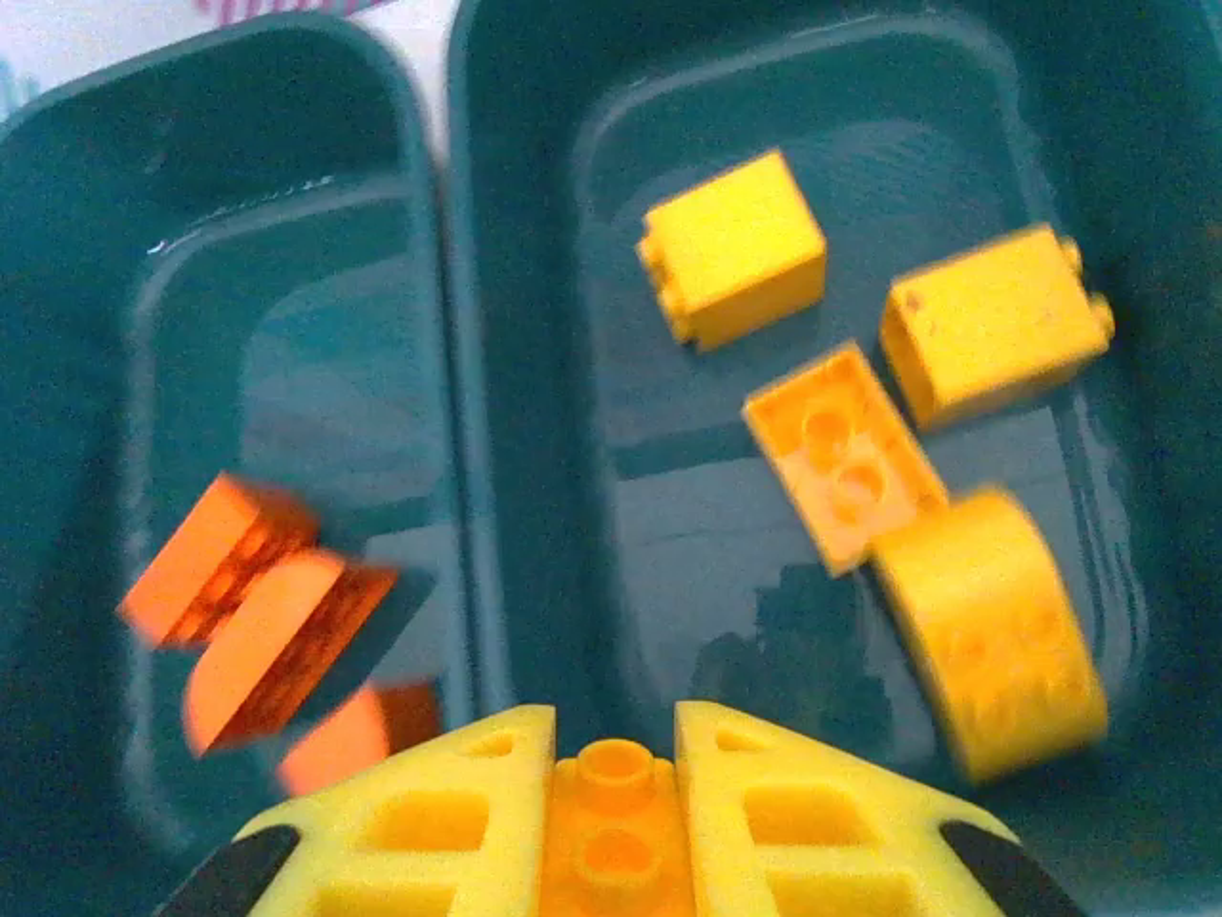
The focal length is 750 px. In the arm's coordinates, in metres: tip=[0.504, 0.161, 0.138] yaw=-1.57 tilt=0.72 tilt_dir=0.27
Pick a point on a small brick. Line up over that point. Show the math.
Small brick: at (615, 851)
Spot straight below the gripper: (614, 744)
Offset right in the picture ≈ 0.005 m
Offset up in the picture ≈ -0.007 m
Picture right, in the arm's axes = (cos(yaw), sin(yaw)) = (cos(-1.57), sin(-1.57)) = (0.001, -1.000)
Picture up, in the arm's axes = (-sin(yaw), cos(yaw)) = (1.000, 0.001)
Move = offset right · picture right + offset up · picture up = 0.005 · (0.001, -1.000) + (-0.007) · (1.000, 0.001) = (-0.007, -0.005) m
New position = tip + move = (0.504, 0.161) + (-0.007, -0.005) = (0.497, 0.156) m
Length of the move = √((-0.007)² + (-0.005)²) = 0.009 m
Already lined up (within 0.02 m)? 0.009 < 0.02, so yes
